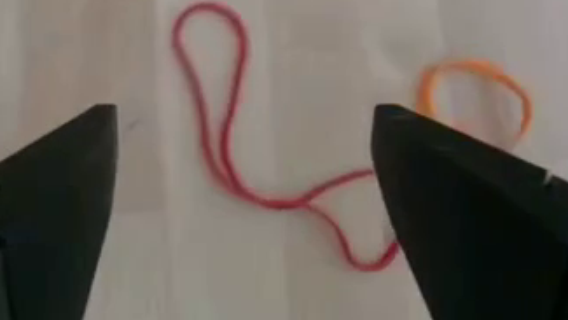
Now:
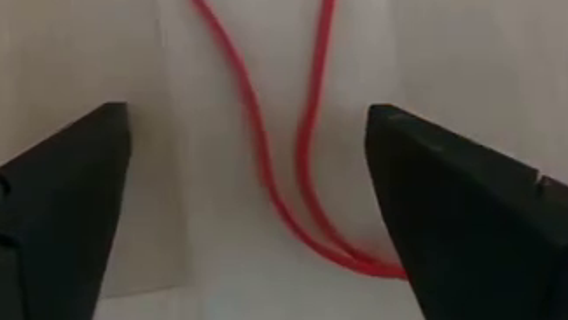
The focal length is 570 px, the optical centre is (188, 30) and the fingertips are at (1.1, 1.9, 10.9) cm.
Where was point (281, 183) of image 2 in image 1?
[214, 154]
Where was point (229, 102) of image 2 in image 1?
[191, 108]
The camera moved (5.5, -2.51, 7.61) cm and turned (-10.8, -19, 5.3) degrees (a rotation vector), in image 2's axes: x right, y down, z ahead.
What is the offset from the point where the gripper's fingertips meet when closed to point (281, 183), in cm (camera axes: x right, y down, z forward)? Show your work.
Same point in image 1: (214, 154)
Lens distortion: small
Without the rotation = (214, 154) rotated by (10.8, 19, -5.3) degrees = (418, 37)
Disparity in y = 37 - 183 = -146 px
Pixels from centre = 37 - 30 = 7 px
Depth = (focal length · move down - pixels from centre · move ahead) / disparity = (570 · (-2.51) - 7 · 7.61) / (-146) = (-1430.7 - 53.27) / (-146) = -1483.97 / (-146) = 10.2 cm
Right of the camera = (x - centre x) · depth / focal length = (281 - 188) · 10.2 / 570 = 1.7 cm
Down from the camera = (y - centre y) · depth / focal length = (183 - 30) · 10.2 / 570 = 2.7 cm
From the fingertips = (right, down, depth) - fingertips = (1.7, 2.7, 10.2) - (1.1, 1.9, 10.9) = (0.6, 0.8, -0.7) cm
Between the fingers? yes
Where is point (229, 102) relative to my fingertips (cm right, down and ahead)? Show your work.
Same point in image 1: (191, 108)
Lens distortion: small
Without the rotation = (191, 108) rotated by (10.8, 19, -5.3) degrees = (390, -9)
Disparity in x = 390 - 229 = 161 px
Pixels from centre = 390 - 188 = 202 px
Depth = (focal length · move right - pixels from centre · move ahead) / disparity = (570 · 5.5 - 202 · 7.61) / 161 = (3135 - 1537.22) / 161 = 1597.78 / 161 = 9.9 cm
Right of the camera = (x - centre x) · depth / focal length = (229 - 188) · 9.9 / 570 = 0.7 cm
Down from the camera = (y - centre y) · depth / focal length = (102 - 30) · 9.9 / 570 = 1.3 cm
From the fingertips = (right, down, depth) - fingertips = (0.7, 1.3, 9.9) - (1.1, 1.9, 10.9) = (-0.4, -0.6, -1.0) cm
Between the fingers? yes
